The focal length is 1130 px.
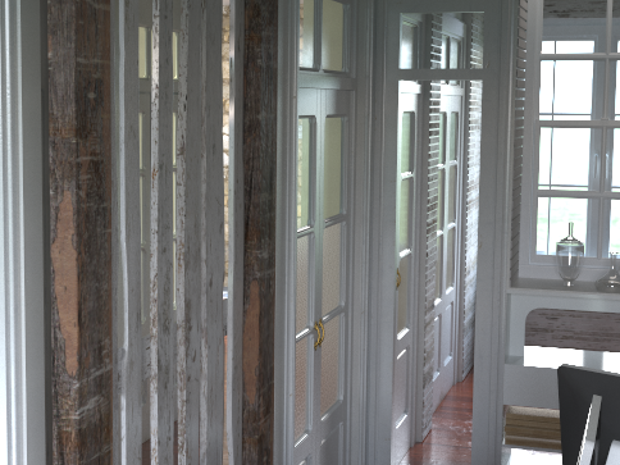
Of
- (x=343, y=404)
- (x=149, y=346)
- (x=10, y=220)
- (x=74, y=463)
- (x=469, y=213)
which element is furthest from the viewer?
(x=469, y=213)

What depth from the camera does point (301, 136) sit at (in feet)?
14.4

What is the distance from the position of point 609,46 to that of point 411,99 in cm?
135

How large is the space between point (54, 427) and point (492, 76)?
3.07 m

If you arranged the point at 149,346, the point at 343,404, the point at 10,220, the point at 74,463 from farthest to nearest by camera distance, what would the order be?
the point at 343,404
the point at 149,346
the point at 10,220
the point at 74,463

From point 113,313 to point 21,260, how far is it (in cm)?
30

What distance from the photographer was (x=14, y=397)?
2923mm

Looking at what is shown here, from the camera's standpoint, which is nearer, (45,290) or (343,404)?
(343,404)

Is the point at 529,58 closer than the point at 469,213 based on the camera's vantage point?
Yes

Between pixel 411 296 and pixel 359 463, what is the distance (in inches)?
60.3

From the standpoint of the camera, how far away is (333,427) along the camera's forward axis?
5000mm

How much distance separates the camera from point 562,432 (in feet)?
12.0

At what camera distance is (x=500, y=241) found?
513 cm

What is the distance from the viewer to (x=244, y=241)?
3.77 m

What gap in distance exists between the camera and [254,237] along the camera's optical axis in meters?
3.76

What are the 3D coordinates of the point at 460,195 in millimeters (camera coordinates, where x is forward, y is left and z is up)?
(8160, -1070, 266)

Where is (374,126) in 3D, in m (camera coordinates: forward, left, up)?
(5.24, -0.30, 0.49)

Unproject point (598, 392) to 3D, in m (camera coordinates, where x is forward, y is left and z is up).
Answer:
(3.52, -0.88, -0.49)

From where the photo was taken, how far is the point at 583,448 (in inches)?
110

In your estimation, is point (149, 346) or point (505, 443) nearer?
point (149, 346)

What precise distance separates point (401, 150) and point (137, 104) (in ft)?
11.4

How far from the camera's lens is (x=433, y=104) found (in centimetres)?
673

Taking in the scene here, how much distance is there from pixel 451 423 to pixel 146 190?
247 centimetres
